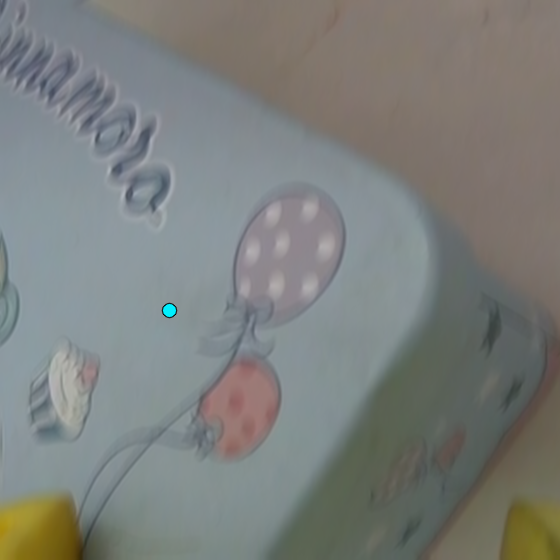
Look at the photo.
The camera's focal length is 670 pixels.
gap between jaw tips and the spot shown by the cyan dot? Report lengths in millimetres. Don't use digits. Thirty-six millimetres
